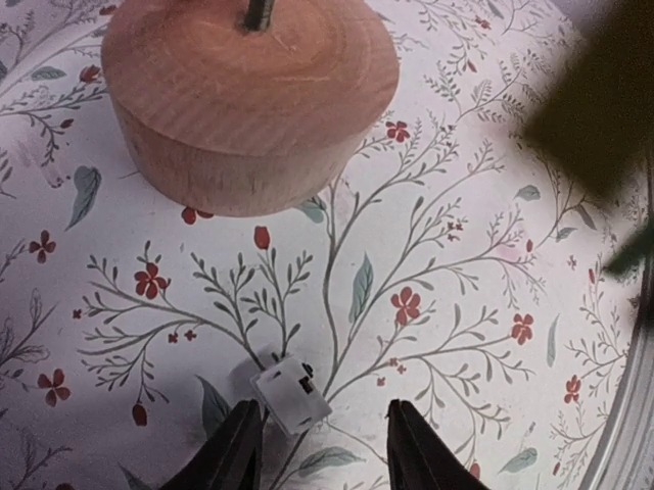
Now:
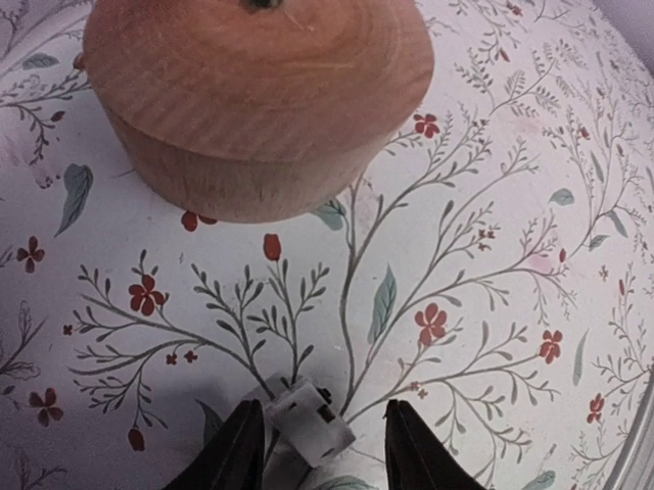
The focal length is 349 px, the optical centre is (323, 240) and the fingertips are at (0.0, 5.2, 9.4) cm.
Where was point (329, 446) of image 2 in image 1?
[307, 415]
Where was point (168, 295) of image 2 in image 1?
[170, 280]
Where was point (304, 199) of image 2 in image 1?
[289, 193]
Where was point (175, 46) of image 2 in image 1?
[182, 62]
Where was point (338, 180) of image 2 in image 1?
[318, 175]
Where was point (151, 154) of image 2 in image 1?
[162, 153]
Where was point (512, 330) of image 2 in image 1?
[483, 312]
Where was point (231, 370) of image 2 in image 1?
[227, 346]
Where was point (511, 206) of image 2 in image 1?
[478, 201]
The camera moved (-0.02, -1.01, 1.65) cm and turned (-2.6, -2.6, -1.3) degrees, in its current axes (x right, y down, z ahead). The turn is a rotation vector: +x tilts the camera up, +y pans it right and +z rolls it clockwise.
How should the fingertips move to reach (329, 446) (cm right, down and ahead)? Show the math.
Same point in image 1: (307, 415)
Lens distortion: too large to triangulate
Depth by eye ≈ 9.6 cm
Right of the camera ≈ 0.2 cm
Down from the camera ≈ 6.4 cm
From the fingertips = (right, down, depth) − fingertips = (0.2, 6.4, 9.6) − (0.0, 5.2, 9.4) = (0.2, 1.2, 0.2) cm
Would the fingertips close on that exact spot? maybe
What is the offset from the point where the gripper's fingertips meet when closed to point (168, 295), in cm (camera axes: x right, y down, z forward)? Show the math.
Same point in image 1: (170, 280)
Lens distortion: noticeable, but triangulation still works here
Without the rotation = (170, 280) rotated by (2.6, 2.6, 1.3) degrees = (188, 260)
Parallax in y = 260 − 295 = -35 px
Pixels from centre = 260 − 240 = 20 px
Depth = (focal length × move down − pixels from centre × move ahead) ÷ parallax = (349 × (-1.01) − 20 × 1.65) ÷ (-35) = (-352.49 − 33) ÷ (-35) = -385.49 ÷ (-35) = 11.0 cm
Right of the camera ≈ -5.3 cm
Down from the camera ≈ 1.9 cm
From the fingertips = (right, down, depth) − fingertips = (-5.3, 1.9, 11.0) − (0.0, 5.2, 9.4) = (-5.3, -3.3, 1.6) cm
Would the fingertips close on that exact spot? no
